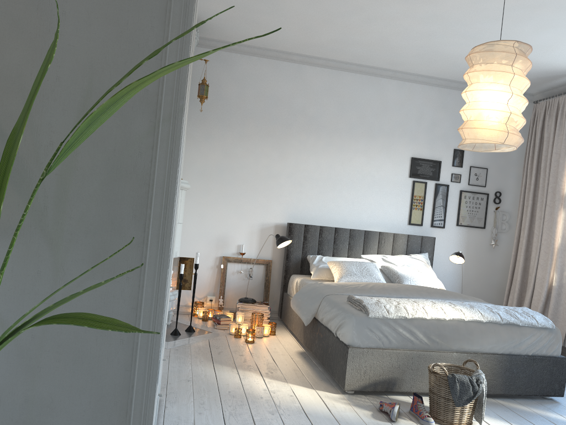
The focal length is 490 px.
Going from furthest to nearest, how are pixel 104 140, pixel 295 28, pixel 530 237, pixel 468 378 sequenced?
pixel 530 237
pixel 295 28
pixel 468 378
pixel 104 140

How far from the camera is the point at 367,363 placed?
10.4ft

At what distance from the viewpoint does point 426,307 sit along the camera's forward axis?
131 inches

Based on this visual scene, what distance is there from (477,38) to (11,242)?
4282 mm

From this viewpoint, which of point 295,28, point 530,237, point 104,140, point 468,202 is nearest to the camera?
point 104,140

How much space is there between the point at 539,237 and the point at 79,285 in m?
5.01

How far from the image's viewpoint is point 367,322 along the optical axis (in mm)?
3176

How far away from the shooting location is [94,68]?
4.38 ft

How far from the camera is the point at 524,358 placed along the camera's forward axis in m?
3.40

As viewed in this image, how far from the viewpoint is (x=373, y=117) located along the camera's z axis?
5437 millimetres

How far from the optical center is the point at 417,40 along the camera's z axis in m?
4.44

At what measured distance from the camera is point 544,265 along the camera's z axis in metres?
5.07

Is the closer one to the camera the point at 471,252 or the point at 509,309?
the point at 509,309

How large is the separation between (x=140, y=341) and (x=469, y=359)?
2.34 metres

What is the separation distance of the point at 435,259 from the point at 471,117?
3.30m

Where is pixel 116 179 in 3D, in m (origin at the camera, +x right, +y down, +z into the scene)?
(-0.46, -0.12, 1.35)

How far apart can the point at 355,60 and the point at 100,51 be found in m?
4.23

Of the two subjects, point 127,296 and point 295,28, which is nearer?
point 127,296

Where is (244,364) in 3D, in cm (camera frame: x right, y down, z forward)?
(-28, 105, 359)

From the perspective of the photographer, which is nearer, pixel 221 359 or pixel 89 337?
pixel 89 337

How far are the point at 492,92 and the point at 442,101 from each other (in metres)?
3.27

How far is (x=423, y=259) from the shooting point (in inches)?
206

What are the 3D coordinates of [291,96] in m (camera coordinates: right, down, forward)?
(0.09, -1.34, 5.24)
